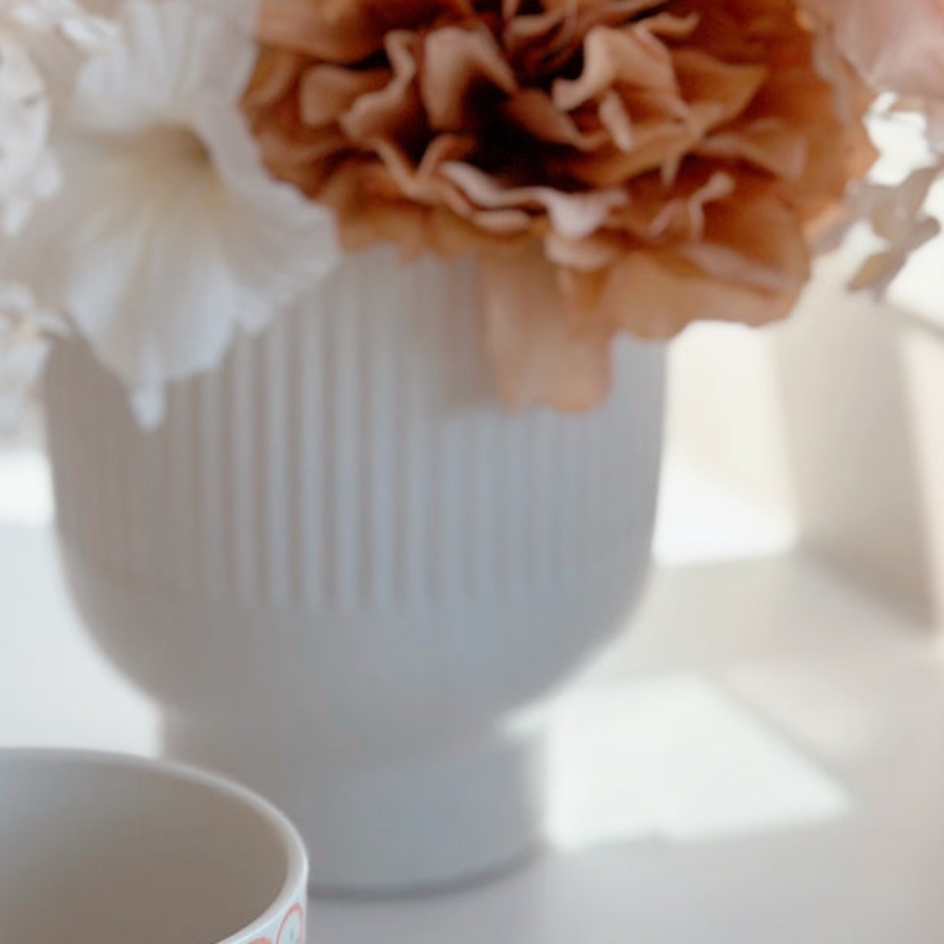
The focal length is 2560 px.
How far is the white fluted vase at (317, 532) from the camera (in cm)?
64.7
